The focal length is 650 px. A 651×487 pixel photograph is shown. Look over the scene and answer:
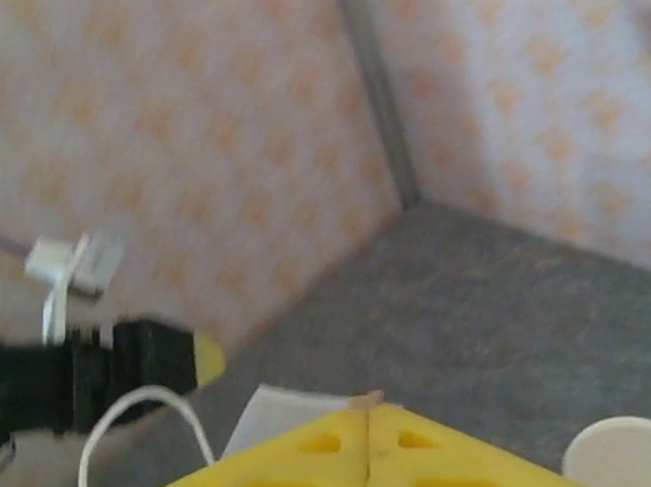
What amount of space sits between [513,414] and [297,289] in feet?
1.35

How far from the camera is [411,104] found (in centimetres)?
97.5

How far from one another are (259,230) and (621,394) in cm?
51.4

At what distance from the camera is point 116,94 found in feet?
2.47

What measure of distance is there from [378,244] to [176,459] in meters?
0.42

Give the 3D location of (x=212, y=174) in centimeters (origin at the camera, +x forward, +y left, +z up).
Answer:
(86.5, 14.7, 9.2)

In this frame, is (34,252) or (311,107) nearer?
(34,252)

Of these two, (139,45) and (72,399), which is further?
(139,45)

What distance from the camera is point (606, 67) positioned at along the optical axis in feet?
2.23

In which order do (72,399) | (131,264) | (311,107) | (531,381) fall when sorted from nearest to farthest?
1. (72,399)
2. (531,381)
3. (131,264)
4. (311,107)

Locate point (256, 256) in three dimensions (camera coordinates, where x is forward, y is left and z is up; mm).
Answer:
(953, 98, -17)

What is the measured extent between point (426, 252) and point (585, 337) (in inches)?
11.10

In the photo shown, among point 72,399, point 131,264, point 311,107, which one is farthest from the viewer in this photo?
point 311,107

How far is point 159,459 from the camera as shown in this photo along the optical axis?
83.7 cm

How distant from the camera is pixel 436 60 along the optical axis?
87.7cm

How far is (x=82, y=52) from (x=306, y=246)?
431 mm

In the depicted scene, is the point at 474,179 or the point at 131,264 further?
the point at 474,179

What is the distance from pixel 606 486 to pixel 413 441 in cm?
40.6

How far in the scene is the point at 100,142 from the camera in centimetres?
75.8

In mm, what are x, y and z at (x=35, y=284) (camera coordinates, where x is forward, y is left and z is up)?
(763, 326, -45)

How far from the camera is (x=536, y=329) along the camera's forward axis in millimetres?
790

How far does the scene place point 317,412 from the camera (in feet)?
1.47

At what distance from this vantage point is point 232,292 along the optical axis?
3.107ft
